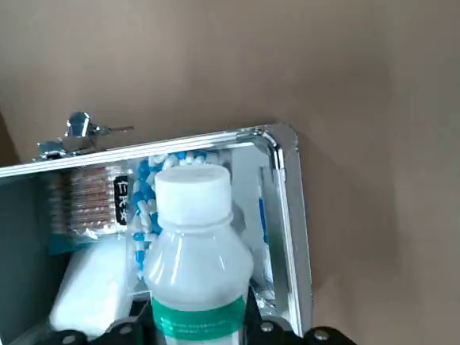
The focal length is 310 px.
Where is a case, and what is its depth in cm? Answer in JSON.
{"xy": [14, 277], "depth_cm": 25.7}
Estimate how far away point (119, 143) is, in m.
0.29
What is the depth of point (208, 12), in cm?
24.2
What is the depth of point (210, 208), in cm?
10.7
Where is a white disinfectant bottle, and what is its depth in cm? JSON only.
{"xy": [198, 263], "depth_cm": 10.8}
